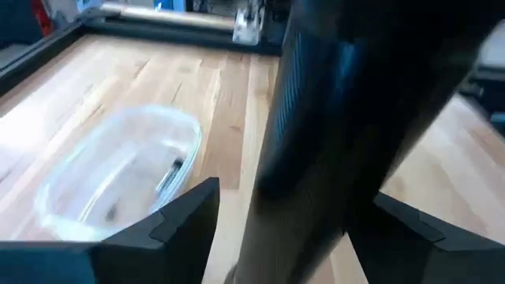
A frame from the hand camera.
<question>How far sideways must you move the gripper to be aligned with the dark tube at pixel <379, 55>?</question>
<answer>right by 1.4 cm</answer>
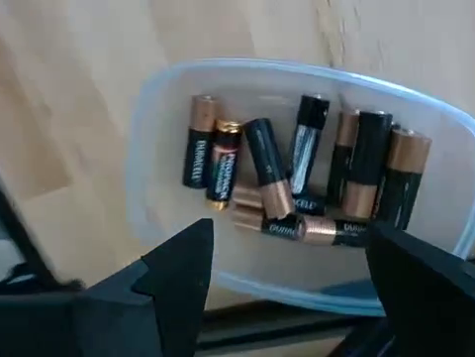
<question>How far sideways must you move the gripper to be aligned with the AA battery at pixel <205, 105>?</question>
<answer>left by 4.2 cm</answer>
